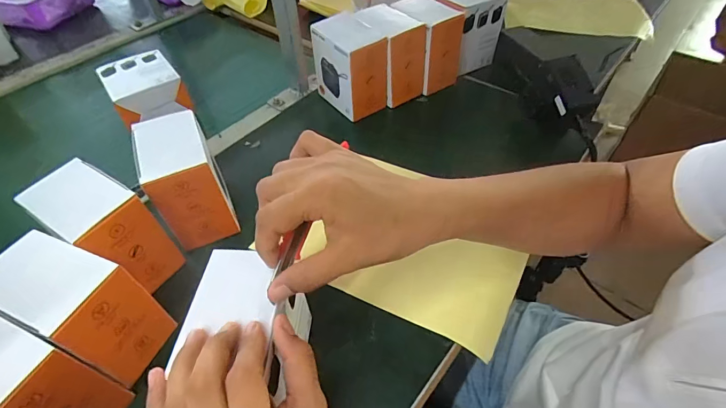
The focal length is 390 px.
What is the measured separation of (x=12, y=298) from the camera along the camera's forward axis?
0.282m

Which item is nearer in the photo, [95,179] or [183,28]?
[95,179]

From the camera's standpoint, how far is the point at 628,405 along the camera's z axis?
0.282 meters

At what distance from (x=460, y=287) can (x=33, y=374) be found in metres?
0.341

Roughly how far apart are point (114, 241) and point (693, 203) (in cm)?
46.1

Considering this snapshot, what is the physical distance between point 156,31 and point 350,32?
1.770 ft

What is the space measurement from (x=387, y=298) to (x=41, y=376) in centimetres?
27.0

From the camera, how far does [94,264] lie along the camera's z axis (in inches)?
11.80

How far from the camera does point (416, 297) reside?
387mm

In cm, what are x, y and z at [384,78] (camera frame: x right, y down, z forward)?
(3.1, -18.3, 56.0)

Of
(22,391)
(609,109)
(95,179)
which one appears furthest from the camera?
(609,109)

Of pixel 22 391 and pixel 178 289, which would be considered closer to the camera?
pixel 22 391

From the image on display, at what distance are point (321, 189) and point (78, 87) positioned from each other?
71.9cm

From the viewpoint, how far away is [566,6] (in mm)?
827

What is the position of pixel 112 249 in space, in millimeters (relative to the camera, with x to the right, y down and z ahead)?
(-222, 40, 342)

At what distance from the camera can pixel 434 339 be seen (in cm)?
35.9

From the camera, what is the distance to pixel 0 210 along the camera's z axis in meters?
0.700

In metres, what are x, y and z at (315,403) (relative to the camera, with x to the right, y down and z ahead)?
(-0.030, 0.126, 0.243)

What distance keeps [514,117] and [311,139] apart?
1.238ft

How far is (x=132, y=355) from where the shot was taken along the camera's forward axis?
13.18 inches

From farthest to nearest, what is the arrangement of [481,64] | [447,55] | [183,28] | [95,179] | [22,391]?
[183,28]
[481,64]
[447,55]
[95,179]
[22,391]

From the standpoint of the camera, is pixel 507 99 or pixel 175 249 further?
pixel 507 99

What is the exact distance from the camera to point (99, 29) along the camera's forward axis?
0.846 metres
